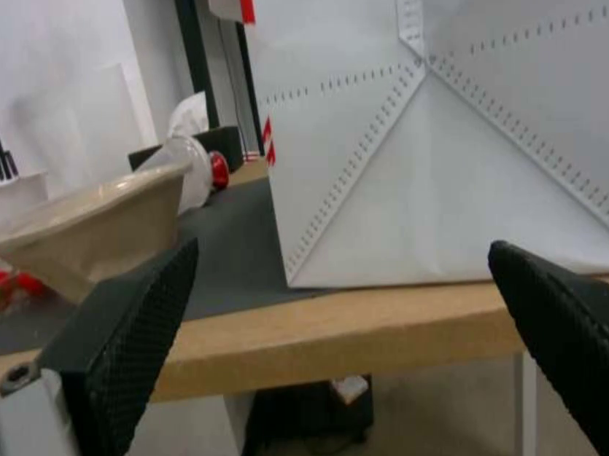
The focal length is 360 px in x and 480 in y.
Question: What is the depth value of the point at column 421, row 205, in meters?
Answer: Around 0.181m

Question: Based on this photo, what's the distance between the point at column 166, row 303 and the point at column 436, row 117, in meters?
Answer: Around 0.137m

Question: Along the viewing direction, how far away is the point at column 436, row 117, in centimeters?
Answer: Around 17.0cm

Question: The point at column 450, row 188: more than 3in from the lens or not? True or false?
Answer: True

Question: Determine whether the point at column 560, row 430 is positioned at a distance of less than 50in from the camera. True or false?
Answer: True

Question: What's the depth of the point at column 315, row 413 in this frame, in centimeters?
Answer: Around 110.4cm

